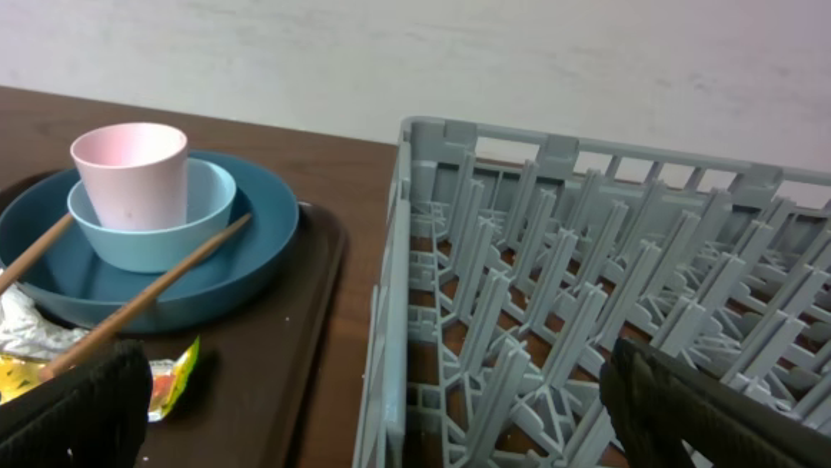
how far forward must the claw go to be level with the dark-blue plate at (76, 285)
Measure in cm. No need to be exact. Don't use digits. twenty centimetres
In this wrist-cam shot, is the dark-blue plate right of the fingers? no
